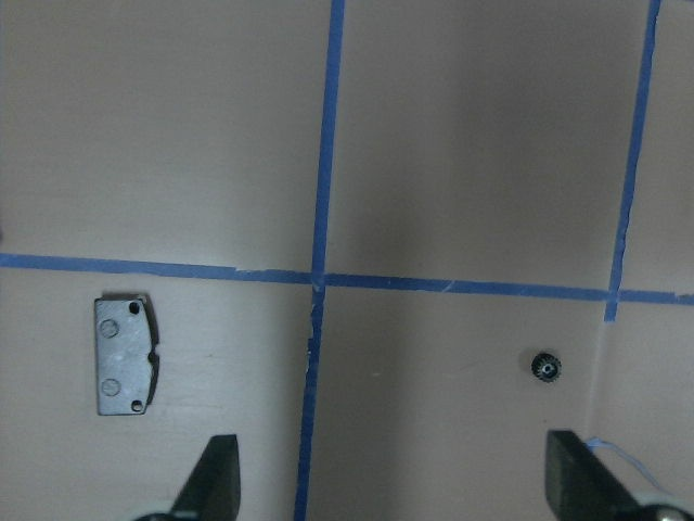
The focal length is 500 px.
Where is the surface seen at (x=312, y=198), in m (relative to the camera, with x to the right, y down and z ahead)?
(-0.028, -0.048, 0.373)

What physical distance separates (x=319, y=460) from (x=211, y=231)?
0.654 ft

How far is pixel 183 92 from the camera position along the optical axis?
35.4 centimetres

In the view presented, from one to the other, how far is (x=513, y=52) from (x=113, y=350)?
366 millimetres

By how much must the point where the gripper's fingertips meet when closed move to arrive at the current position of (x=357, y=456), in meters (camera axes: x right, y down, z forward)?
(-0.007, 0.099, 0.245)

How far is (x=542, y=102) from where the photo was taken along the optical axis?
0.381 m

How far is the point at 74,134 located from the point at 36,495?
27.4 cm

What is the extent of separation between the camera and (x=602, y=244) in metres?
0.401

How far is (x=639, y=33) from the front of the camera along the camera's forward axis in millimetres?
381

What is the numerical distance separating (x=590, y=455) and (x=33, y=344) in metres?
0.379

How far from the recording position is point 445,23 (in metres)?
0.366

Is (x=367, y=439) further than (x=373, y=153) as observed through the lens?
Yes

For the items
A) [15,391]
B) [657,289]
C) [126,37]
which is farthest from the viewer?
[657,289]

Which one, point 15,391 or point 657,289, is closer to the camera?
point 15,391

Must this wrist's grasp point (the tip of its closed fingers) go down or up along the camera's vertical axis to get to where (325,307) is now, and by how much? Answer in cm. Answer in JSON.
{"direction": "up", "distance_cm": 2.3}

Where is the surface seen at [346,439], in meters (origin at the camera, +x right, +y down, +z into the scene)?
(-0.003, 0.141, 0.402)

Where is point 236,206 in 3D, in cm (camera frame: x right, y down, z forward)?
(-8.3, -4.1, 36.9)

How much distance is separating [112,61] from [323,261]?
0.664ft

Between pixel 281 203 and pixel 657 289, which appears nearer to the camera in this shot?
pixel 281 203

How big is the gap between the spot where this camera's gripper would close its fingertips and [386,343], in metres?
0.235

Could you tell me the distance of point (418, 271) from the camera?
15.31 inches

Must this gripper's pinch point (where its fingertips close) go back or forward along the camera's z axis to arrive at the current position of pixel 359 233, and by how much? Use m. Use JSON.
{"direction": "forward", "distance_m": 0.220}

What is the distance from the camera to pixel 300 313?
1.260 feet

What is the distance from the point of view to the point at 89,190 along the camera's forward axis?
0.357m

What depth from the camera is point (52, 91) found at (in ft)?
1.134

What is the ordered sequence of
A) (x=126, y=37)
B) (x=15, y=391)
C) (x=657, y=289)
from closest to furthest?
1. (x=126, y=37)
2. (x=15, y=391)
3. (x=657, y=289)

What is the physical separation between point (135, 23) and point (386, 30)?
17.5 cm
